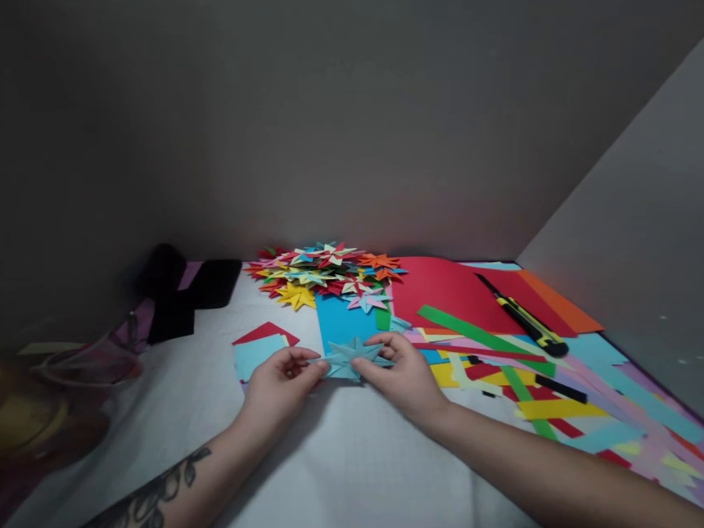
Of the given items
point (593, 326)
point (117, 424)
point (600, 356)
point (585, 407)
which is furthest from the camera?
point (593, 326)

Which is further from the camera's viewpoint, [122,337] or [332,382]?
[122,337]

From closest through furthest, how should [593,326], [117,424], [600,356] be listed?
[117,424]
[600,356]
[593,326]

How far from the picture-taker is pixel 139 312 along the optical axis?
41.3 cm

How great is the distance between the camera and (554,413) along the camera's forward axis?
12.80 inches

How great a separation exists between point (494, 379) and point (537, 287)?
30.4 cm

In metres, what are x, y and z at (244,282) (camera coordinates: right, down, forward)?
(-0.217, 0.050, 0.503)

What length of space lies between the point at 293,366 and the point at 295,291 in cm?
18.5

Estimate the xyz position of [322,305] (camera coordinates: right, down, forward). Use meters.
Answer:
(-0.055, 0.098, 0.455)

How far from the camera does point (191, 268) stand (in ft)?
1.750

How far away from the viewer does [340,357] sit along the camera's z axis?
0.311 m

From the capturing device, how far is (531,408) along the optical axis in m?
0.329

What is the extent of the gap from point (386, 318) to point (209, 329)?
0.288 m

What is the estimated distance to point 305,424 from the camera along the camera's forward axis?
0.285m

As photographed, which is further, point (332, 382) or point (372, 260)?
point (372, 260)

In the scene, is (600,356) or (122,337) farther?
(600,356)

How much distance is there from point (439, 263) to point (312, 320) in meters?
0.321

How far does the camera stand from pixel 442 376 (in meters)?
0.352

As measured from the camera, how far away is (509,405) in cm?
32.9

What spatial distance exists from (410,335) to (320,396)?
0.570ft

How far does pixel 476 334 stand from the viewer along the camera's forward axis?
416mm

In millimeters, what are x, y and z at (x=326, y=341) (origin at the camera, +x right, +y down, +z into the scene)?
(-40, 158, 386)

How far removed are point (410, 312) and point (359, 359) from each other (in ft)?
0.577
